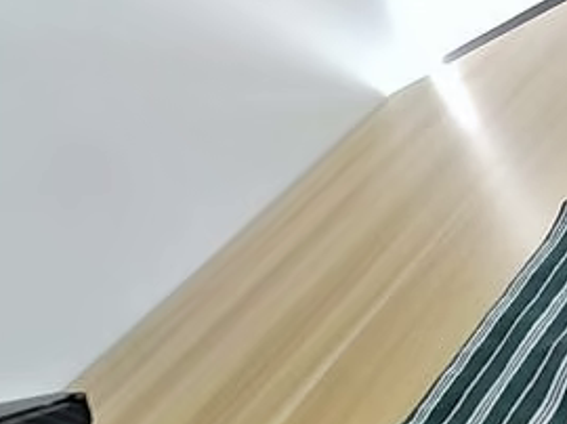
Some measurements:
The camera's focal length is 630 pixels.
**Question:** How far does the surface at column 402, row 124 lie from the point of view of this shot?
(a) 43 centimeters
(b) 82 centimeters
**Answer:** b

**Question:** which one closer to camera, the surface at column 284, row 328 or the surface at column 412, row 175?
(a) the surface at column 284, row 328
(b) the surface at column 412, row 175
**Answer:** a

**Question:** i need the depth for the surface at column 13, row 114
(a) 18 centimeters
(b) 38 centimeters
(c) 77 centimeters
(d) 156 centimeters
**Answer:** c

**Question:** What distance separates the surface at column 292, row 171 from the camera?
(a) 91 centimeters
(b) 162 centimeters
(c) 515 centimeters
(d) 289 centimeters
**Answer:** a

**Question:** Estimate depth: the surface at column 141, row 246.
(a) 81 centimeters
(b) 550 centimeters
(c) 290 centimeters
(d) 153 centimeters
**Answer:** a

